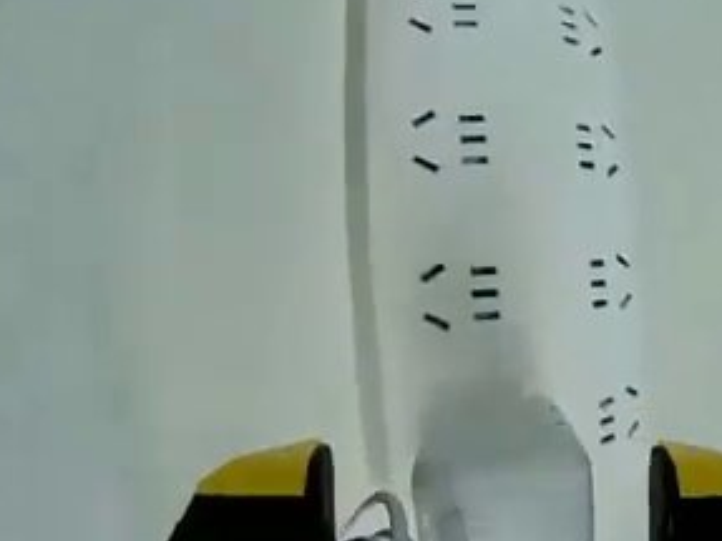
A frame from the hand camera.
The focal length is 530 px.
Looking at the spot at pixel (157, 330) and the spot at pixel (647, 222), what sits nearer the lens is the spot at pixel (157, 330).
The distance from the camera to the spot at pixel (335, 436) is 172 mm.
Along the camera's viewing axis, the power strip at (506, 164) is 149 mm out.
